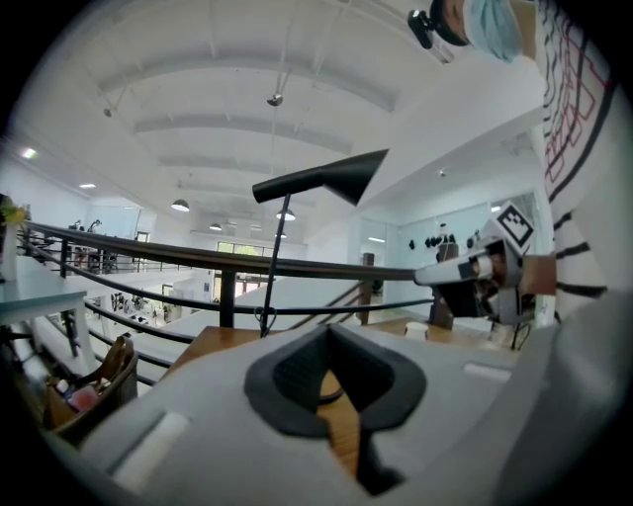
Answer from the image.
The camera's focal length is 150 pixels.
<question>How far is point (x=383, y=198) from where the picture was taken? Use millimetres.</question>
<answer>2627</answer>
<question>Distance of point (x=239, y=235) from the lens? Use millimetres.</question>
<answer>6652</answer>
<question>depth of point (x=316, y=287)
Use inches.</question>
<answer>94.7</answer>
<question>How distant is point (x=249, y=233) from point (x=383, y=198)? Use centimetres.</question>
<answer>631.5</answer>
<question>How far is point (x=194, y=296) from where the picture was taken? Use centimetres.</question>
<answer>620.5</answer>
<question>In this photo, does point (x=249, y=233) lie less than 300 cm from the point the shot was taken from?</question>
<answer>No.</answer>
